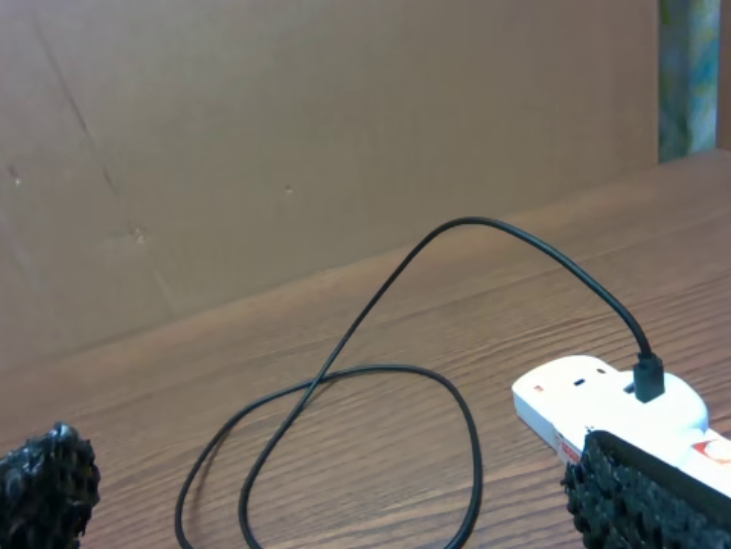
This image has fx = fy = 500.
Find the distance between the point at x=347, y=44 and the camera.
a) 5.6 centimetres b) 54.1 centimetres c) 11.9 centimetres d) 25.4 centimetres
b) 54.1 centimetres
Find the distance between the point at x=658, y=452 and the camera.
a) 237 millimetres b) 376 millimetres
a) 237 millimetres
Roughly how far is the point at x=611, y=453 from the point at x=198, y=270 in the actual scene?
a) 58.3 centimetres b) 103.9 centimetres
a) 58.3 centimetres
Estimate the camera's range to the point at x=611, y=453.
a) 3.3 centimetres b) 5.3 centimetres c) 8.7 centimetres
c) 8.7 centimetres
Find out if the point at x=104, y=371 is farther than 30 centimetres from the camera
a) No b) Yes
b) Yes
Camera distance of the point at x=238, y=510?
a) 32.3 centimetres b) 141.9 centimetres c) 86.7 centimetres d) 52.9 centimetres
a) 32.3 centimetres
